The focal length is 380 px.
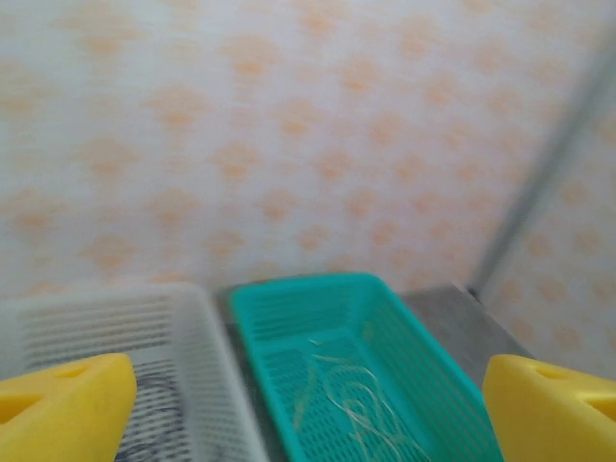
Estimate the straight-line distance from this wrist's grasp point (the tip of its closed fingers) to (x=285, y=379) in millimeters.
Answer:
485

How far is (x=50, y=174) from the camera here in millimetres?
386

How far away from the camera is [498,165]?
697 millimetres

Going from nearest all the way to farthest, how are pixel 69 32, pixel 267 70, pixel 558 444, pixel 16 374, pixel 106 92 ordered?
1. pixel 558 444
2. pixel 69 32
3. pixel 106 92
4. pixel 267 70
5. pixel 16 374

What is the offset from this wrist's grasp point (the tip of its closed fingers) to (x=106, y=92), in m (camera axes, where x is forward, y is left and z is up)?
(0.273, 0.194, 0.171)

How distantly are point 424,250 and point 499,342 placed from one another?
0.23 metres

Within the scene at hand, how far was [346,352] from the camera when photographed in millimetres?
610

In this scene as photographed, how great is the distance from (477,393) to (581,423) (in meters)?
0.47

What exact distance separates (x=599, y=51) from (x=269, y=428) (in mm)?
795

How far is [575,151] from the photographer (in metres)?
0.71

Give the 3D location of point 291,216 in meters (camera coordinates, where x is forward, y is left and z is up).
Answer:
(0.554, 0.018, 0.023)

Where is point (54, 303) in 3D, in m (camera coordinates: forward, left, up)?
(0.449, 0.298, -0.086)

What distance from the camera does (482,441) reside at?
0.45m

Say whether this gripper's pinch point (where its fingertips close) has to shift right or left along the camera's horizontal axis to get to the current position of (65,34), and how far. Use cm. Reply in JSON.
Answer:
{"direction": "left", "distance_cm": 21.0}

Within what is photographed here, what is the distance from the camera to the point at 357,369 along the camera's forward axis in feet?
1.93

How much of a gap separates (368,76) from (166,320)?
42.4cm

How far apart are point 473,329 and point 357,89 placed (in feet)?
1.72

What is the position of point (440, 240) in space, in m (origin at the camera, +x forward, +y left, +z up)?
(0.752, -0.273, -0.016)

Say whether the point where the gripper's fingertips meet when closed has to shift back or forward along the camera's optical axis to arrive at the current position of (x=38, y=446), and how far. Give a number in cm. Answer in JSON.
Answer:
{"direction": "back", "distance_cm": 3.0}

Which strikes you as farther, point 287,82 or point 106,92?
point 287,82

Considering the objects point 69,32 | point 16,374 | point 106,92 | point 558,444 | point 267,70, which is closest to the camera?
point 558,444

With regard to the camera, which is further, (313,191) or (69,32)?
(313,191)

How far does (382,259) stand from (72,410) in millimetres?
663

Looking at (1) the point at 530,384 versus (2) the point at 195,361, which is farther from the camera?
(2) the point at 195,361

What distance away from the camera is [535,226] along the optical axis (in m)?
0.79

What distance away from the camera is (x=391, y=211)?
642 millimetres

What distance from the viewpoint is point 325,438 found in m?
0.48
